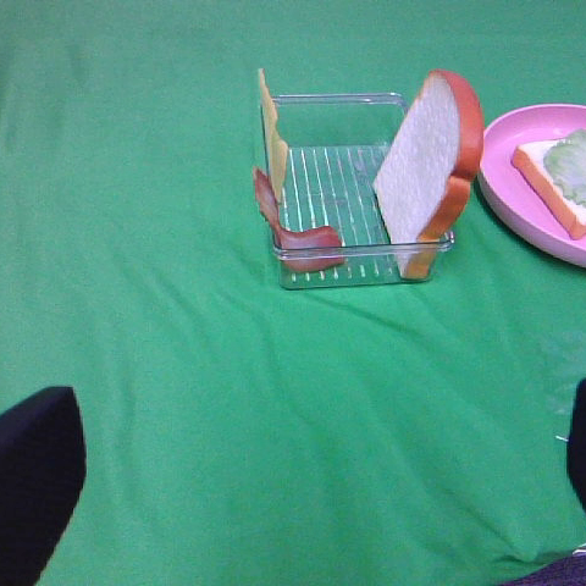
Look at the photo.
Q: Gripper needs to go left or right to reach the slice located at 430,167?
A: right
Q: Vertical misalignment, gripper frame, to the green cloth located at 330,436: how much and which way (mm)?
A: 167 down
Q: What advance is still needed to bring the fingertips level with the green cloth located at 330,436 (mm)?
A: 221
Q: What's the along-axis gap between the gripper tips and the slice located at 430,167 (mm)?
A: 325
